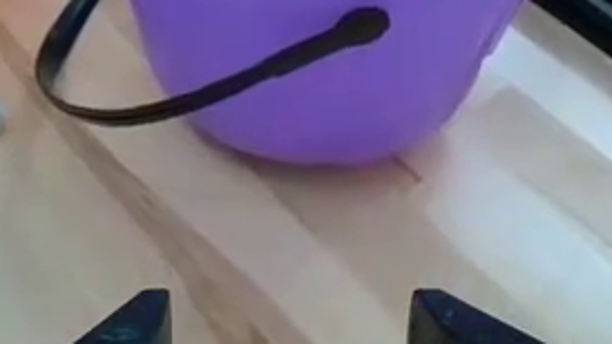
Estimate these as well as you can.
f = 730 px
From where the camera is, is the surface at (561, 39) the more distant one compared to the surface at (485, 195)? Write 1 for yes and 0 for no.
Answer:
1
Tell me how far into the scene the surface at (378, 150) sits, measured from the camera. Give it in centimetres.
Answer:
30.4 cm
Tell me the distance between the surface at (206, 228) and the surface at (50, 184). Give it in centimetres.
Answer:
7.2 cm
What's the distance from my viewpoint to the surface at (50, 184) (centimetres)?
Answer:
30.8 cm
